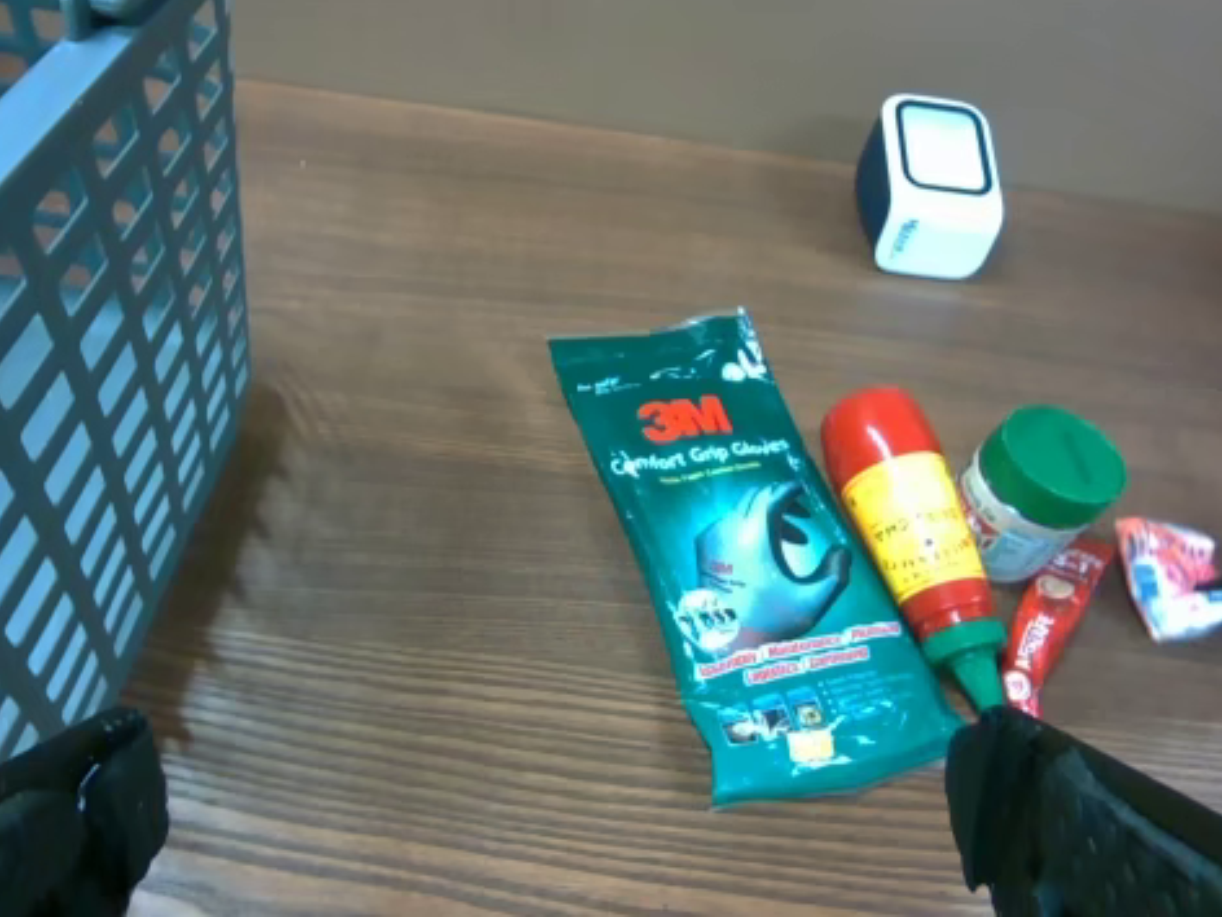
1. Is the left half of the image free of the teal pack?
yes
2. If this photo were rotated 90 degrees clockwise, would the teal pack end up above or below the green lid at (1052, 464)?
above
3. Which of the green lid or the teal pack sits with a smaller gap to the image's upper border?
the green lid
